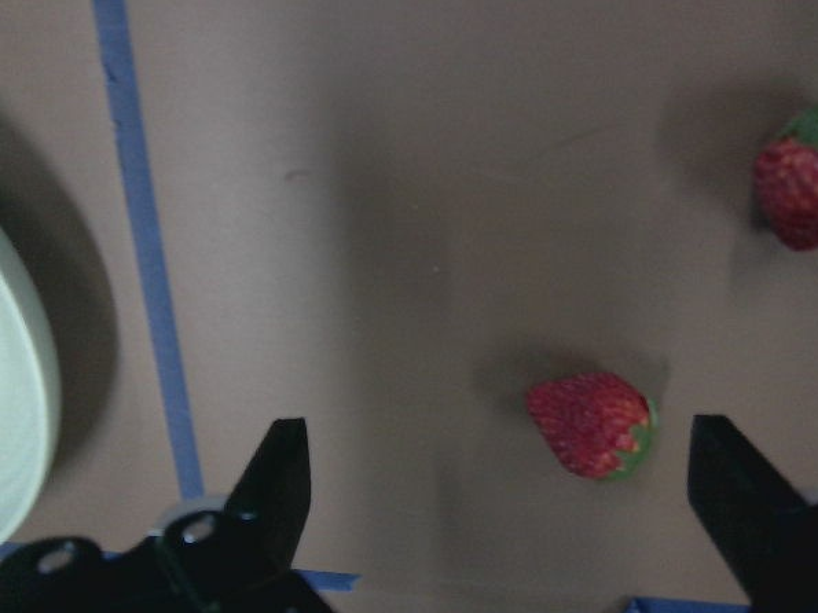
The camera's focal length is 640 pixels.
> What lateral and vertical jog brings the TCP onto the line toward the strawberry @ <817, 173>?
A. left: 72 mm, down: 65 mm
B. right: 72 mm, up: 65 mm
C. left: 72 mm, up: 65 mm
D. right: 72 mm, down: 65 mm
B.
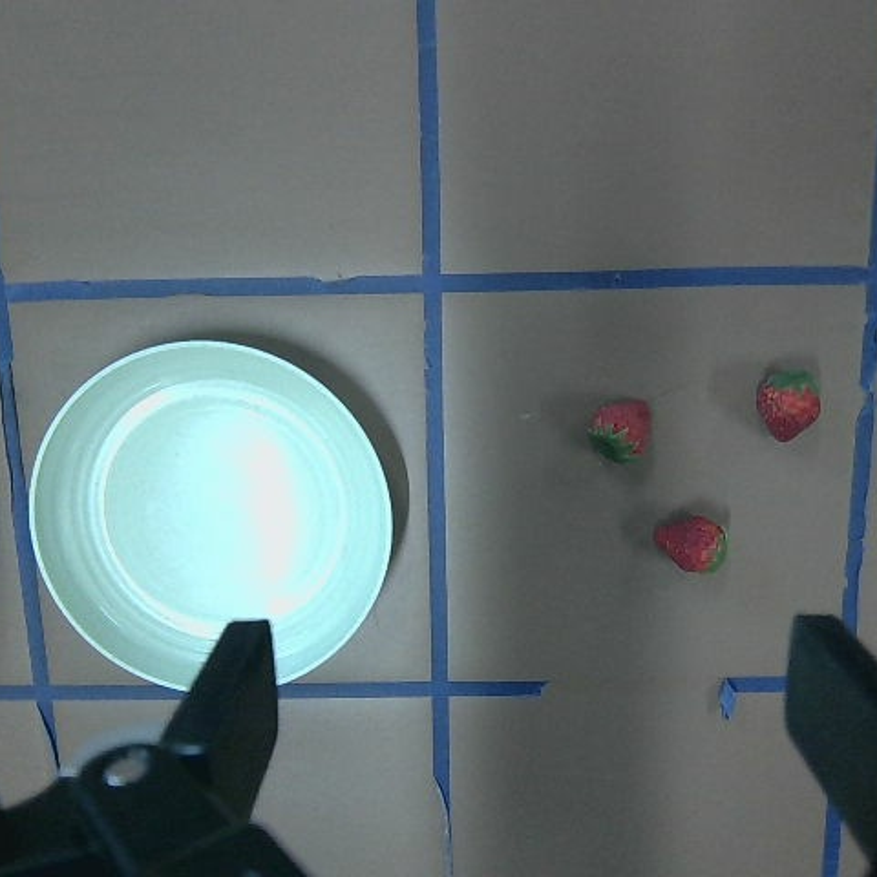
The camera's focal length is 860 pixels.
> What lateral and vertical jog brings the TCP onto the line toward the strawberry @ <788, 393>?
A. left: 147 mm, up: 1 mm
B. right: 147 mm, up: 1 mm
B.
